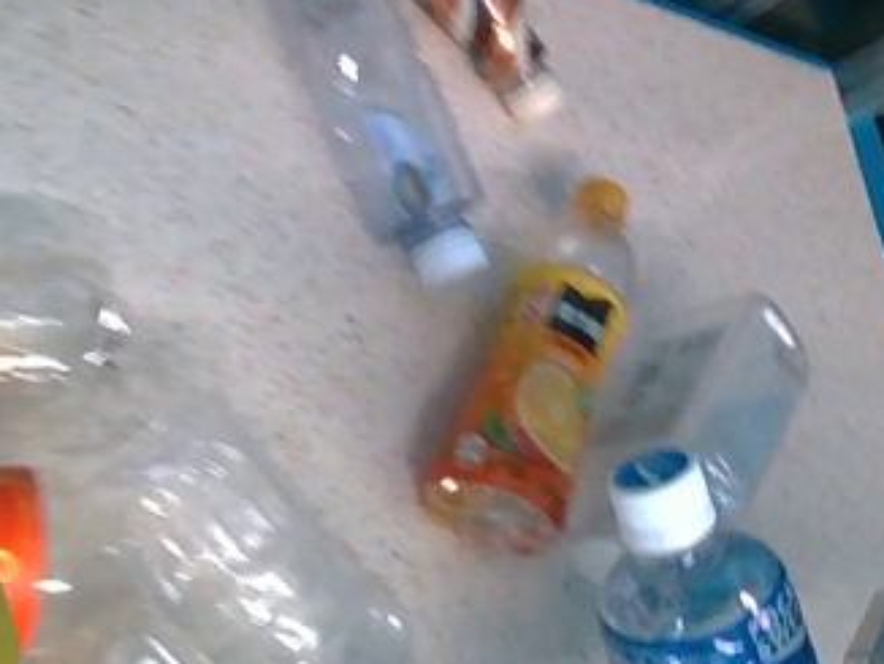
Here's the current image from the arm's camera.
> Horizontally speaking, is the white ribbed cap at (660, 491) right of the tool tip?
Yes.
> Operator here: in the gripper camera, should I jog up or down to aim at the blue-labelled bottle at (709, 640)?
Down.
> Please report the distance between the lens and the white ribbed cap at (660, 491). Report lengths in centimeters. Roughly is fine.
32 centimeters.
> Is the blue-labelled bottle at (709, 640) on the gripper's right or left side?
Right.
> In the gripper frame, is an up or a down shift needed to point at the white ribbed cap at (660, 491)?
Down.
